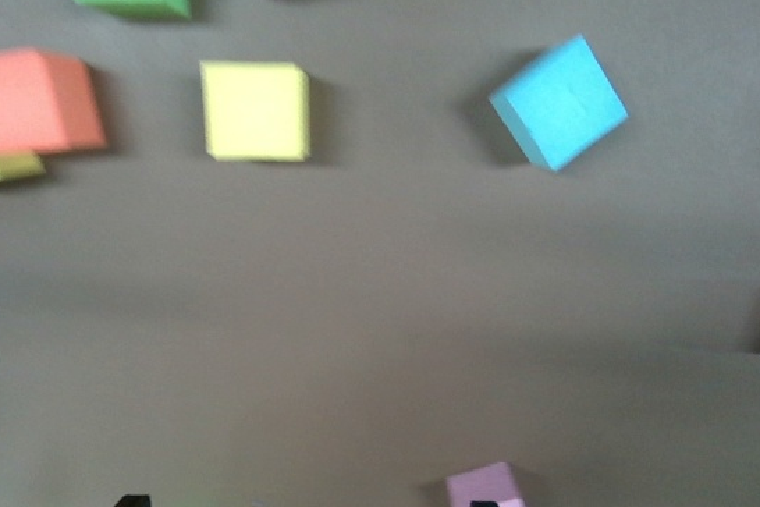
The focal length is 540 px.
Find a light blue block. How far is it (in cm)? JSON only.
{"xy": [558, 105], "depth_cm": 35.8}
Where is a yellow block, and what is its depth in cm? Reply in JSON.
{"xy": [255, 100], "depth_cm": 36.5}
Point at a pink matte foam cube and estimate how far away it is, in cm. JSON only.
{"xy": [487, 484], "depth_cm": 50.5}
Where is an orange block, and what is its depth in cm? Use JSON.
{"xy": [32, 100], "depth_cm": 37.3}
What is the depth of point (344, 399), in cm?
51.1
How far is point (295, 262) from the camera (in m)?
0.466
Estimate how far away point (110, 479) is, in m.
0.560
